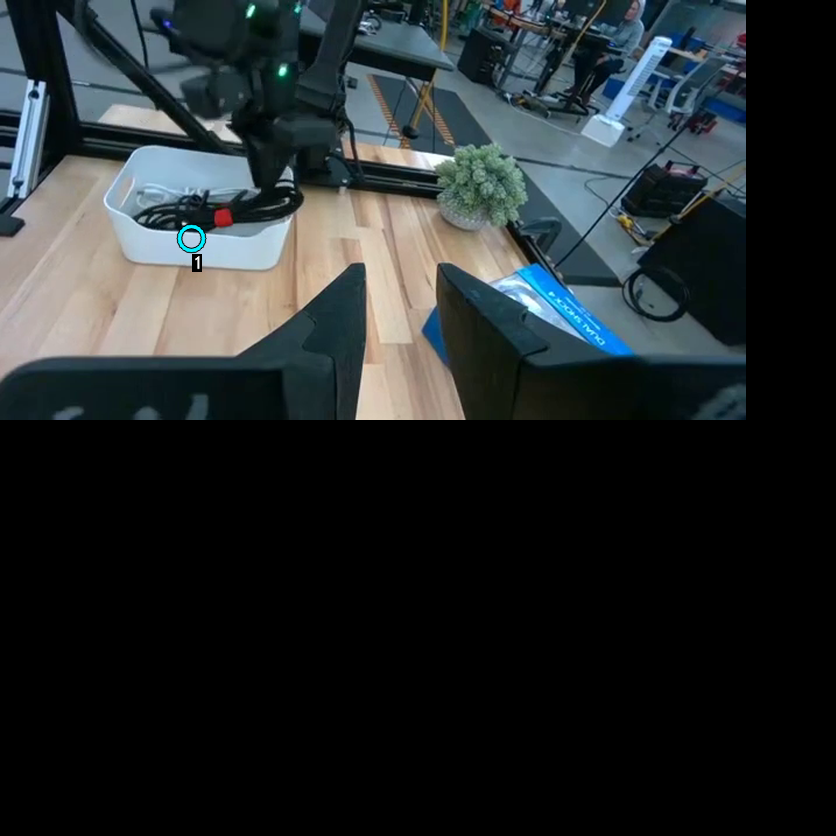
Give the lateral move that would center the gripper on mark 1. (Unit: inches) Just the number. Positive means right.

-8.4

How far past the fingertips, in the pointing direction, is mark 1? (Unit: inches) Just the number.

11.4

